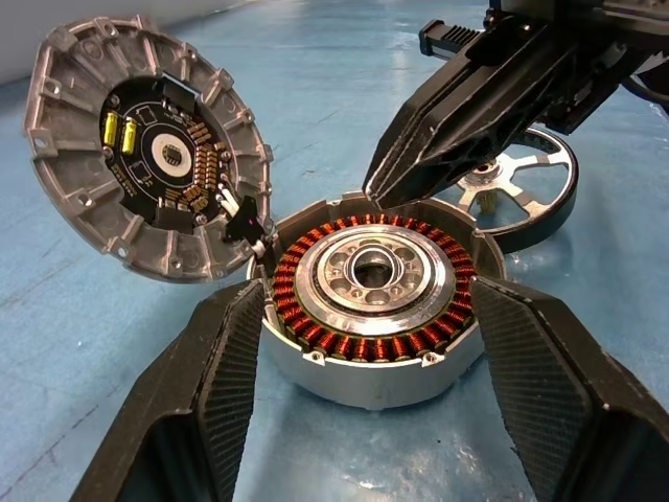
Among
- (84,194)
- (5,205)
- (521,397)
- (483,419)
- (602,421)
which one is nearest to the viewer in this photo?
(602,421)

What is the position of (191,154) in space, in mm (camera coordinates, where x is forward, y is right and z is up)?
(149, -52, 37)

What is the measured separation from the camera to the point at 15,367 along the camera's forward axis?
0.17m

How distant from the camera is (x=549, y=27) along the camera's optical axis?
12.1cm

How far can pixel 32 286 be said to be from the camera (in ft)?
0.69

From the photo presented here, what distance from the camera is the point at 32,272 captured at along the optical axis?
21.7cm

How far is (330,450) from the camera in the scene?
0.444 ft

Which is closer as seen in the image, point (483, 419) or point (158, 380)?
point (158, 380)

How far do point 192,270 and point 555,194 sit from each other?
0.644 ft

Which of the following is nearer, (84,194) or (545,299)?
(545,299)

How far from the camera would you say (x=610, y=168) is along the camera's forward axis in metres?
0.24

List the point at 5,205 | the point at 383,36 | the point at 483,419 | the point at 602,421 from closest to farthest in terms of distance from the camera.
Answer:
the point at 602,421 < the point at 483,419 < the point at 5,205 < the point at 383,36

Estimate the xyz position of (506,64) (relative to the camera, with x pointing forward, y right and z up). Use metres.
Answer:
(0.121, 0.051, 0.057)

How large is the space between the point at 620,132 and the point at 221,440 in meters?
0.32

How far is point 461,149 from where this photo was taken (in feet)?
0.41

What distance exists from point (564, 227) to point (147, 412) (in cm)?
21.0

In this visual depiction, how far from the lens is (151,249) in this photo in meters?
0.12

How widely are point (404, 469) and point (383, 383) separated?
3.0 centimetres

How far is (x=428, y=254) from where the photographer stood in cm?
16.1

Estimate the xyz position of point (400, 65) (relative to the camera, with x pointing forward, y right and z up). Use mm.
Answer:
(412, 66, 192)

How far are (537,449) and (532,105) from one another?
9.9cm

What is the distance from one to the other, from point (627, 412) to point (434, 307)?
3.25 inches

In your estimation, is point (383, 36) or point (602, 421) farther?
point (383, 36)
